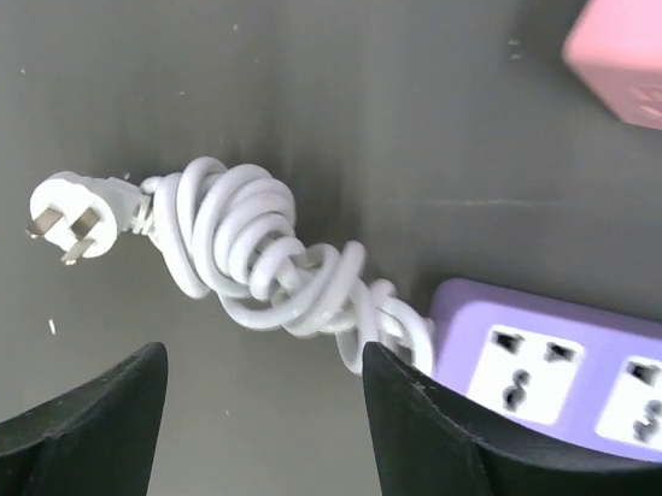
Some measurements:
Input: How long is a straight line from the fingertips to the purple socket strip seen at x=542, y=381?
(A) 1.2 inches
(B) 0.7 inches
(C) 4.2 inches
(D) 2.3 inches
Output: (C)
